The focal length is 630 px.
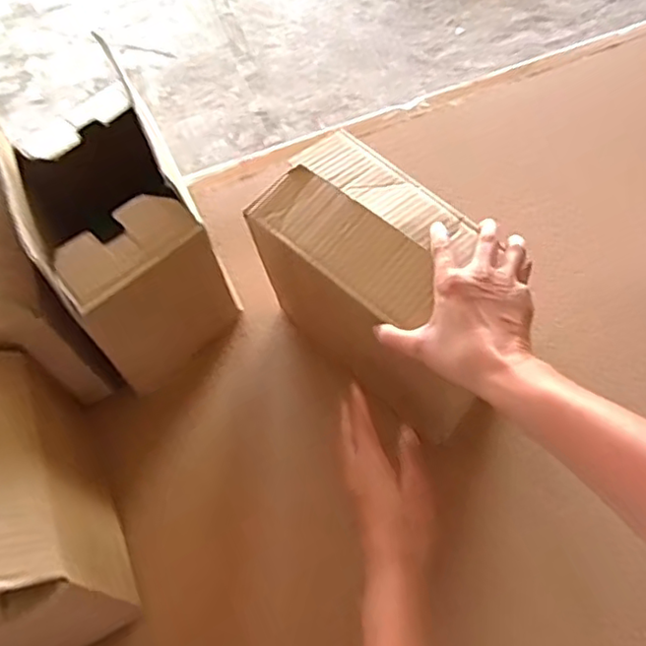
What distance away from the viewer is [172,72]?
2125 millimetres

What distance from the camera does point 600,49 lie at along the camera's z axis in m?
0.812

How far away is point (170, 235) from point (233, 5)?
206.8 centimetres

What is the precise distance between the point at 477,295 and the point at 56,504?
1.085ft

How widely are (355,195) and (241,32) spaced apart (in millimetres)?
1939

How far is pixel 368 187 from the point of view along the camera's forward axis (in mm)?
543

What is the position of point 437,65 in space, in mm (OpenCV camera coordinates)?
(380, -851, 2004)

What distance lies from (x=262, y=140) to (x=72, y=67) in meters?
0.778

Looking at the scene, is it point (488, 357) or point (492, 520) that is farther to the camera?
point (492, 520)

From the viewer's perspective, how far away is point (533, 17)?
6.660 feet

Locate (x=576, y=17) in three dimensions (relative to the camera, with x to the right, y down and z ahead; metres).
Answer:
(0.860, -1.039, 2.007)

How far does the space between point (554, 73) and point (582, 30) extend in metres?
1.442

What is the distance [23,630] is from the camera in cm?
46.4

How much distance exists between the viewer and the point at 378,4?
86.35 inches

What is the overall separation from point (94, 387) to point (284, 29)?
1.902 meters

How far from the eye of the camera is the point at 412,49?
2.038 m

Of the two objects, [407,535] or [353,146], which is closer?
[407,535]

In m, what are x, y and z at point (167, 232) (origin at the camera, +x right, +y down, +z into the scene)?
(-0.132, -0.079, 0.554)

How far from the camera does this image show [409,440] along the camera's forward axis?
49.3 cm

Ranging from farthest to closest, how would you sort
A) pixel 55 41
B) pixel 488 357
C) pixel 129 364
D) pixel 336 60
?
pixel 55 41 → pixel 336 60 → pixel 129 364 → pixel 488 357

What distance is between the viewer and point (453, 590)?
0.523m

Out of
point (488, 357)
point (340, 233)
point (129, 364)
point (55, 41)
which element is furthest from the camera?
point (55, 41)

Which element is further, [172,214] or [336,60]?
[336,60]
